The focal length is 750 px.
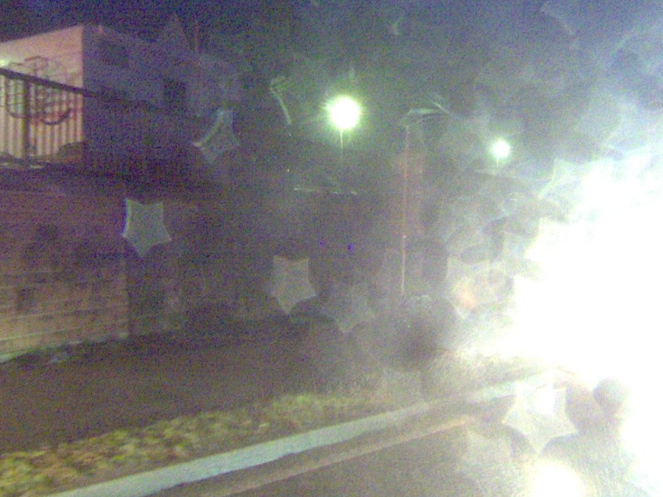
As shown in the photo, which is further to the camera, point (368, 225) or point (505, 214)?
point (505, 214)

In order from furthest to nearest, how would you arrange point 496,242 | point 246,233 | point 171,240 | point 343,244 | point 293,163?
point 496,242 → point 343,244 → point 293,163 → point 246,233 → point 171,240

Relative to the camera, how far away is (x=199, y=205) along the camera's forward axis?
10493 mm

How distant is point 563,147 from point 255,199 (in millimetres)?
50567

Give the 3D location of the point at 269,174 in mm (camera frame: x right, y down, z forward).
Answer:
(-1102, -1254, 13114)

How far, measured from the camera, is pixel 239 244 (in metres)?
11.5

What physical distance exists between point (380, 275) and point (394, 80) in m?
51.1

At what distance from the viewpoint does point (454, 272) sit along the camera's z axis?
2378cm

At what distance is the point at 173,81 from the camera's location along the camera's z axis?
1376 cm

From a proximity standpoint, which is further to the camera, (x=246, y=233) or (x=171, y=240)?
(x=246, y=233)

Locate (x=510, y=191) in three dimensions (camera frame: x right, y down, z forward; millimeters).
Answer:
(7638, -2409, 34398)

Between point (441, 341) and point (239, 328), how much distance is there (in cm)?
277

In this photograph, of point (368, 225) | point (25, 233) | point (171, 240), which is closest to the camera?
point (25, 233)

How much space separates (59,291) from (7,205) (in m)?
1.13

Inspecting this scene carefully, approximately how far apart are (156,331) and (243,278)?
2.41 metres

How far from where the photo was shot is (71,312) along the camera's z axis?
782 cm

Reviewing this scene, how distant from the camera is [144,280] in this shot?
913cm

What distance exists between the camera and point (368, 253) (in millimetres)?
16823

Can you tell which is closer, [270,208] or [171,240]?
[171,240]

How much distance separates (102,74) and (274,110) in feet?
130

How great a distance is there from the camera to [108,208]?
854cm

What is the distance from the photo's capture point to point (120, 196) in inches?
344

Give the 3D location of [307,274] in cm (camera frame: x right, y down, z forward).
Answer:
(-47, 45, 1369)
